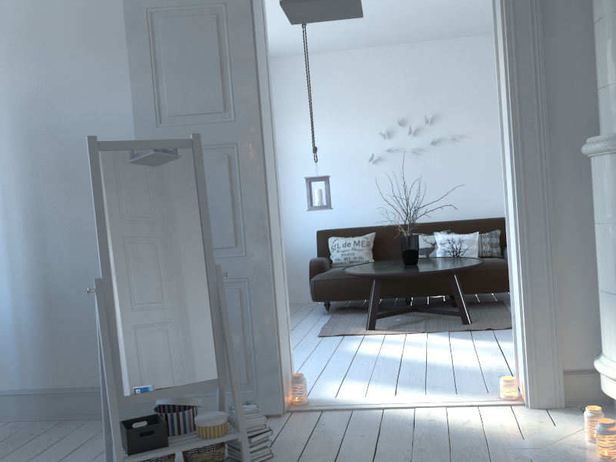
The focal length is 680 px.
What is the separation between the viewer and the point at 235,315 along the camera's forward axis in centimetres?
363

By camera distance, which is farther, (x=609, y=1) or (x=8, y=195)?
(x=8, y=195)

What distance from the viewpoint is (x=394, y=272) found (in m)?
5.73

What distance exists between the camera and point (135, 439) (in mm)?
2769

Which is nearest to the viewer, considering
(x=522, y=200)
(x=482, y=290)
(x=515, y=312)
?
(x=522, y=200)

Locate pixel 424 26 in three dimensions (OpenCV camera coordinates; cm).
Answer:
(116, -204, 672)

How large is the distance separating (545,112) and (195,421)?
87.9 inches

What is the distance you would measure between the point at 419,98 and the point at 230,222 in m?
4.37

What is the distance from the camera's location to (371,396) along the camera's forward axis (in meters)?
3.92

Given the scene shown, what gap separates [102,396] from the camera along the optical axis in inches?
115

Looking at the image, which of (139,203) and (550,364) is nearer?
(139,203)

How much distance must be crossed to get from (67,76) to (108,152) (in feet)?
3.99

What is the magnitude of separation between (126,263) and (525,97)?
2.09m

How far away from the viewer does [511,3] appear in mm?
3357

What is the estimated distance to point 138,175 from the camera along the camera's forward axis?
2944 millimetres

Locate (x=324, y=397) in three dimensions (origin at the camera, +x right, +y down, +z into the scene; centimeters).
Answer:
(10, 98, 396)

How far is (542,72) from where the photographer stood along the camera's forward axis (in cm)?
335

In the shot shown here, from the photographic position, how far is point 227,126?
11.8 ft

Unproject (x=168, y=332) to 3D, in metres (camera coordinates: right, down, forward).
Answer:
(-0.60, 0.44, 2.93)

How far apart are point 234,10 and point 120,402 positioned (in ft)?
6.72

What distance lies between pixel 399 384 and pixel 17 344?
89.6 inches

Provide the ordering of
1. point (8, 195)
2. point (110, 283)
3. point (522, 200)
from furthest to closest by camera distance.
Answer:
point (8, 195), point (522, 200), point (110, 283)

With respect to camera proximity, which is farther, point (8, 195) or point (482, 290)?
point (482, 290)
